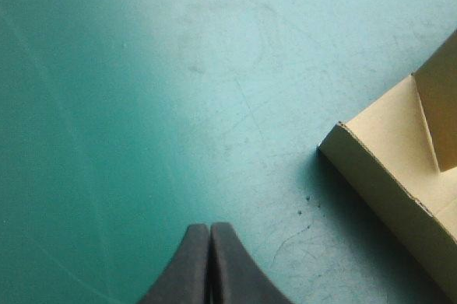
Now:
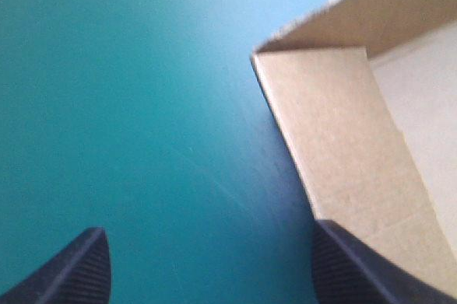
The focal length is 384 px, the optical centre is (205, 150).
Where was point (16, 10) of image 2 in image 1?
out of view
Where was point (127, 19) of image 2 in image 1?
out of view
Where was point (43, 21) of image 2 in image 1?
out of view
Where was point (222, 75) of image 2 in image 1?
out of view
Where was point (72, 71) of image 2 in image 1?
out of view
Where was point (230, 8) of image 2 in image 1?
out of view
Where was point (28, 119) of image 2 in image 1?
out of view
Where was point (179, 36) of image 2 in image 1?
out of view
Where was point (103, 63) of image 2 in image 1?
out of view
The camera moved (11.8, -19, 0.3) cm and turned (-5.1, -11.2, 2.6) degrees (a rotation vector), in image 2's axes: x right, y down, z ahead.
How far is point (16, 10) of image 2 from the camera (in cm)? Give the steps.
Match in image 1: out of view, so can't triangulate
Depth by eye: about 40.1 cm
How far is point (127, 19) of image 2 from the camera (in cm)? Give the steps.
Match in image 1: out of view, so can't triangulate
Depth by eye: about 36.3 cm
